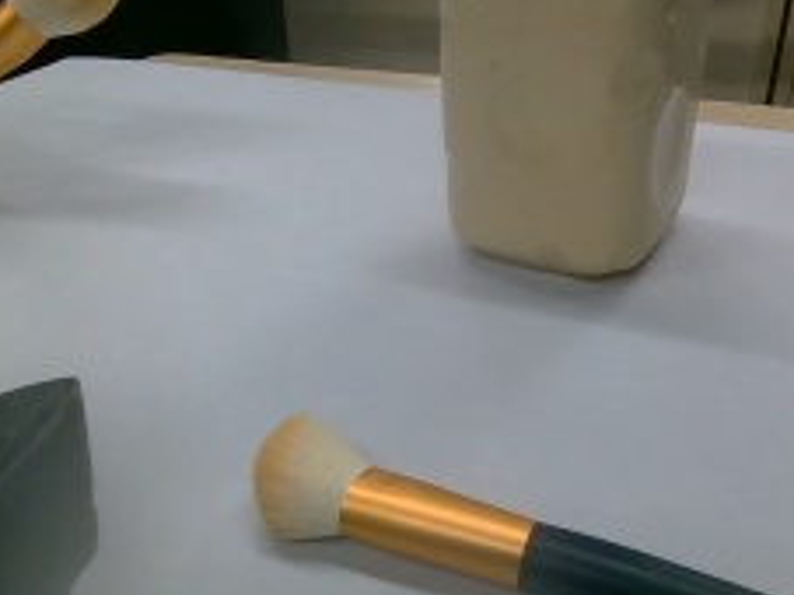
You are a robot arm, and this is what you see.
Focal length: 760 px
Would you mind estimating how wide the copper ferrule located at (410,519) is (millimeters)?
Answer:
Approximately 18 millimetres.
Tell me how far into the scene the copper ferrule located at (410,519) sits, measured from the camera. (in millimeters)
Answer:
Approximately 185 millimetres.
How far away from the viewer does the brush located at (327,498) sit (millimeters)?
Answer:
Approximately 191 millimetres.
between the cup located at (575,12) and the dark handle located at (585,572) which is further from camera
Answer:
The cup.
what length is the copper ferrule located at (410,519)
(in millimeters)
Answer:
Approximately 46 millimetres.
